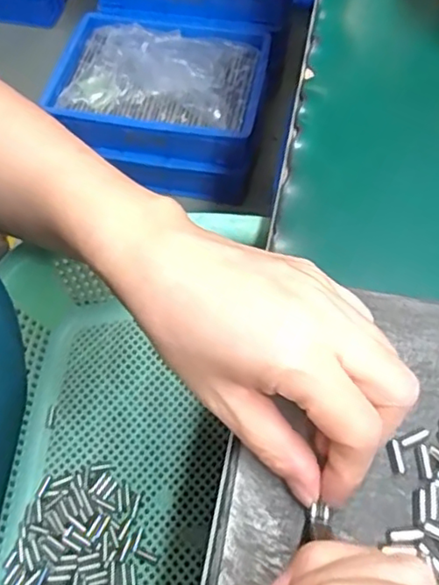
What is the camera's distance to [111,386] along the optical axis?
0.43 meters

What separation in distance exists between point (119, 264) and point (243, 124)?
2.840ft

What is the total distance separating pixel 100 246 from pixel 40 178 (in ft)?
0.18

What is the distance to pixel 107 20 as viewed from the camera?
1.21 m

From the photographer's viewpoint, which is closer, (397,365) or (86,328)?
(397,365)

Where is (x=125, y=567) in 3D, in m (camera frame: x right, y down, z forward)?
(-0.055, 0.154, 0.379)

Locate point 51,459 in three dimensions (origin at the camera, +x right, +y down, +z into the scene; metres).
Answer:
(-0.109, 0.104, 0.410)

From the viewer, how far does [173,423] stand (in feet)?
1.37

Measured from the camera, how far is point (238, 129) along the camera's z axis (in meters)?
1.07

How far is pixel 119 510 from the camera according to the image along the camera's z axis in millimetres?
396

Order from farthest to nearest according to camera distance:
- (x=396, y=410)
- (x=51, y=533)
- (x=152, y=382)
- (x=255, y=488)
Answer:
(x=152, y=382) → (x=51, y=533) → (x=255, y=488) → (x=396, y=410)

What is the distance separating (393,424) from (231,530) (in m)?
0.08

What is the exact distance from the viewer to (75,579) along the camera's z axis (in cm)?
37.7

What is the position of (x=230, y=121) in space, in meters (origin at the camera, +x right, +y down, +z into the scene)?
(0.020, -0.316, 1.094)

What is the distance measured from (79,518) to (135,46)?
0.98m

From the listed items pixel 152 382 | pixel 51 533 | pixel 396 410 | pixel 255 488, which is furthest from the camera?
pixel 152 382

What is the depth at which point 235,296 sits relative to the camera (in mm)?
239

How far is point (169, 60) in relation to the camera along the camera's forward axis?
111.9cm

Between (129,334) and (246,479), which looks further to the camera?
(129,334)

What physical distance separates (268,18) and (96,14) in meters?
0.36

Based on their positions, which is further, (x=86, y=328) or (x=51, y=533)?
(x=86, y=328)

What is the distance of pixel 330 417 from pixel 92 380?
238 mm

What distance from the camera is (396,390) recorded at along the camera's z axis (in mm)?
240
